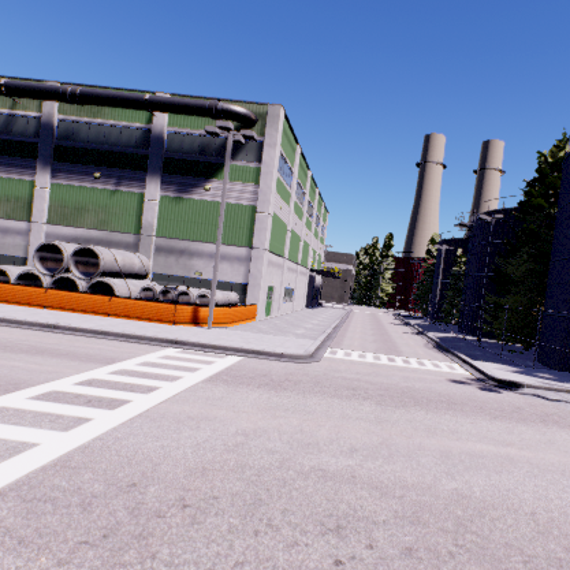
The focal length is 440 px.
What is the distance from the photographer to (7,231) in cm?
3487

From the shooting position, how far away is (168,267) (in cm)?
3267

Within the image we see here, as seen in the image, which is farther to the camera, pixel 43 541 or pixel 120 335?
pixel 120 335

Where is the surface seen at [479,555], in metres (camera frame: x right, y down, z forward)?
(2.34, 3.26, 4.84)

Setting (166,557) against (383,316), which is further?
(383,316)

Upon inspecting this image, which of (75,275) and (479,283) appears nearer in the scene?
(75,275)

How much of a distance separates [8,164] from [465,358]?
3411 centimetres

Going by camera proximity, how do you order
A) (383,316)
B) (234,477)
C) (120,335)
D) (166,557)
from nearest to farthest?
1. (166,557)
2. (234,477)
3. (120,335)
4. (383,316)

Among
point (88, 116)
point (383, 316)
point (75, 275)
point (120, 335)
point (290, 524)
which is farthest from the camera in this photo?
point (383, 316)

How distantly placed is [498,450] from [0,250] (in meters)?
36.6

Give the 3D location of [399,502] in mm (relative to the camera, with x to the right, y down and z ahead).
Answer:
(1689, 3187, 6073)

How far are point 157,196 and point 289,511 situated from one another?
97.9 ft

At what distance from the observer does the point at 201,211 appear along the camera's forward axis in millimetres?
32313

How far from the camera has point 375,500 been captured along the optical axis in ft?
19.9

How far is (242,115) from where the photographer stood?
30.6 meters

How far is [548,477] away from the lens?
7307mm

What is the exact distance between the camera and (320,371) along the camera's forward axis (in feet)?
51.4

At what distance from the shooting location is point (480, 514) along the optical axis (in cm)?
583

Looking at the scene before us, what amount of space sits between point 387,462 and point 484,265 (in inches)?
1466

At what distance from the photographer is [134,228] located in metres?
33.2

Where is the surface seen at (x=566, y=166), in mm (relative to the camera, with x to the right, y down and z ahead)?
(16290, -6865, 23624)

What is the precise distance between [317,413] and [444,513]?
4701 millimetres

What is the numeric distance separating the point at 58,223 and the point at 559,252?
110ft
